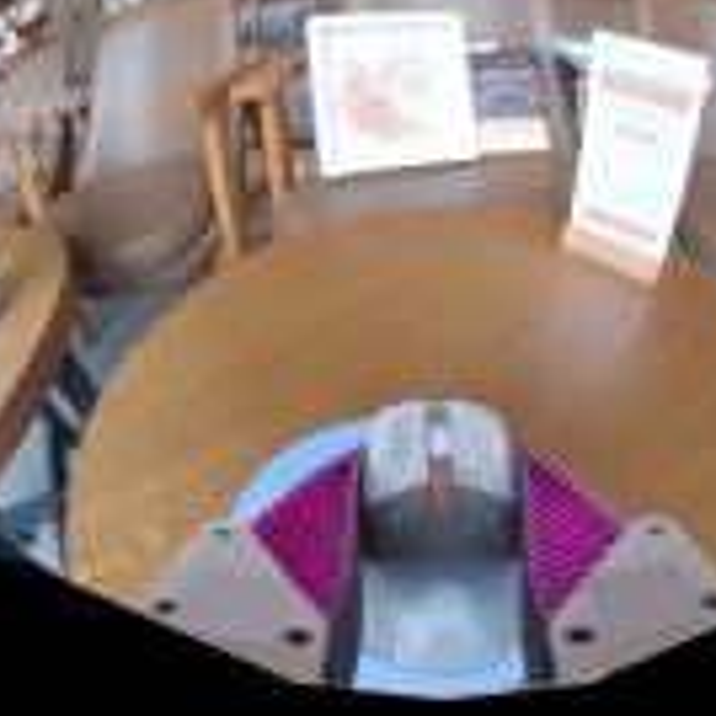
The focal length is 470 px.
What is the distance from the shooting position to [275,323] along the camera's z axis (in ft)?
1.309

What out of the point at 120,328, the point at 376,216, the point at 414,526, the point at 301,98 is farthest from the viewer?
the point at 301,98

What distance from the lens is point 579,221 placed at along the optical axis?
1.350 feet

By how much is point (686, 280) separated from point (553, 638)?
0.430 m

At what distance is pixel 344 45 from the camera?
0.677m

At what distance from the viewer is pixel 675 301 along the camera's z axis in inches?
13.85

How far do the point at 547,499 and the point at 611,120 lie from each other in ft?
1.152

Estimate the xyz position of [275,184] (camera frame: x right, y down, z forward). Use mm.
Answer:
(-161, -309, 810)

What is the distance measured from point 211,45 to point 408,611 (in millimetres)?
1100

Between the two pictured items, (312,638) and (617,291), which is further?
(617,291)

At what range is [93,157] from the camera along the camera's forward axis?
0.982 meters

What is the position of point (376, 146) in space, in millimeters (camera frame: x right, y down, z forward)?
(24, -363, 754)

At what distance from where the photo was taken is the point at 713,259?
0.577m

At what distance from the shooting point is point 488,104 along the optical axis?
29.72 inches

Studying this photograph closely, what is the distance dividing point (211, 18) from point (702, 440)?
3.773 feet

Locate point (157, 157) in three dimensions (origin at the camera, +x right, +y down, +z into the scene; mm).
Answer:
(-500, -445, 971)

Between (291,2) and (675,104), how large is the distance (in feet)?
5.682

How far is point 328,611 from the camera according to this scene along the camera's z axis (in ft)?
0.273

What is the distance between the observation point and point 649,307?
35.4cm

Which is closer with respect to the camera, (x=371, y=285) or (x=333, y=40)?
(x=371, y=285)

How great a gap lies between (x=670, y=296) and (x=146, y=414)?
464mm

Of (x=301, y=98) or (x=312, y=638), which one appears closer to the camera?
(x=312, y=638)

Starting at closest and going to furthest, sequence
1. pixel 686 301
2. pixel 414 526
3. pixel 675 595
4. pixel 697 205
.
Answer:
pixel 675 595 < pixel 414 526 < pixel 686 301 < pixel 697 205
